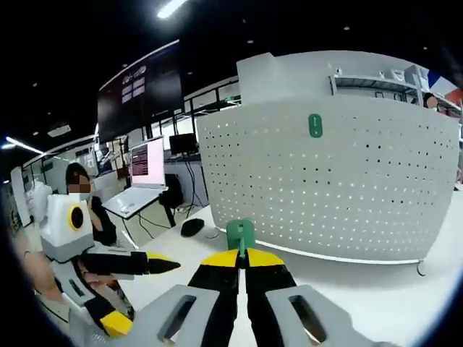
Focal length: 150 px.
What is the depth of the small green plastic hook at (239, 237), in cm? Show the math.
Real size ~ 2.4 cm
Edge pixels: (227, 239), (255, 236)
Size in pixels = sqrt((255 - 227)**2 + (239 - 236)**2) = 28 px
Depth = focal length * real size / size in pixels = 150 * 2.4 / 28 = 12.9 cm
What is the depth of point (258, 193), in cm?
36.5
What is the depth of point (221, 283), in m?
0.060
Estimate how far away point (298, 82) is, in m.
2.130
